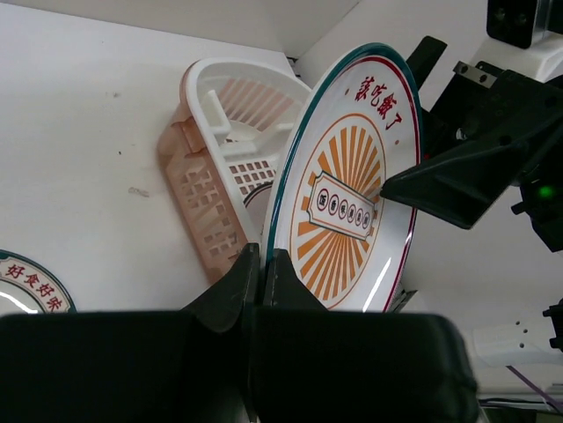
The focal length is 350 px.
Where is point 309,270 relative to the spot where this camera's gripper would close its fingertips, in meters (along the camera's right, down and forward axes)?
(0.022, 0.014, 0.045)

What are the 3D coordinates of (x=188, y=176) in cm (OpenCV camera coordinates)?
(-12.8, -5.2, 47.5)

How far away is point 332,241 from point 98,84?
0.495 metres

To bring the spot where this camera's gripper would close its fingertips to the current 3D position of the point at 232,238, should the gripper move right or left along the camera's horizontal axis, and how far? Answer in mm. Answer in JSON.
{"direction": "left", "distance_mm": 54}

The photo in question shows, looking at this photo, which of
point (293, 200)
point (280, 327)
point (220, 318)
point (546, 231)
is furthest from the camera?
point (546, 231)

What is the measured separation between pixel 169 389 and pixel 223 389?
25mm

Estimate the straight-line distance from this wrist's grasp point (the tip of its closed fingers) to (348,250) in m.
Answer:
0.098

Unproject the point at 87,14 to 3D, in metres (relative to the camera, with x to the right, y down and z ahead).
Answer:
(-0.313, -0.323, 0.552)

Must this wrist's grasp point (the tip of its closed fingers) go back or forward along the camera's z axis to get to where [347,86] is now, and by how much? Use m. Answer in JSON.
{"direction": "forward", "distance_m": 0.034}

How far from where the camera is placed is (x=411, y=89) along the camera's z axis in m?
0.221

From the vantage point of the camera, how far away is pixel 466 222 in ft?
0.795

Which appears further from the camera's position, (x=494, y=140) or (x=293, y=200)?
(x=494, y=140)

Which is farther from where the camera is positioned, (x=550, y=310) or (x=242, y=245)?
(x=550, y=310)

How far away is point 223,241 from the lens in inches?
17.71

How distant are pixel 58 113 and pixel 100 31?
7.57 inches

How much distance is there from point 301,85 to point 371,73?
1.436 feet

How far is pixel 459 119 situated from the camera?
0.913ft

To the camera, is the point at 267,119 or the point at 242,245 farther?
the point at 267,119

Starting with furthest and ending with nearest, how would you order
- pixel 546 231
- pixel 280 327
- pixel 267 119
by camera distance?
pixel 267 119
pixel 546 231
pixel 280 327

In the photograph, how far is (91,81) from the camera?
1.710ft

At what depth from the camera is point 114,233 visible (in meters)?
0.460

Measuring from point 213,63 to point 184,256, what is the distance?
278mm

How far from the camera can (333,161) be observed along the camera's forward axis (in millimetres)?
197

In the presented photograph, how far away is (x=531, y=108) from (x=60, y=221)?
18.99 inches

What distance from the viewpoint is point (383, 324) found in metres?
0.033

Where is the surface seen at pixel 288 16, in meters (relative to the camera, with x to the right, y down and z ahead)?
(0.015, -0.458, 0.794)

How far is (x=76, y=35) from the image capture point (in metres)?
0.534
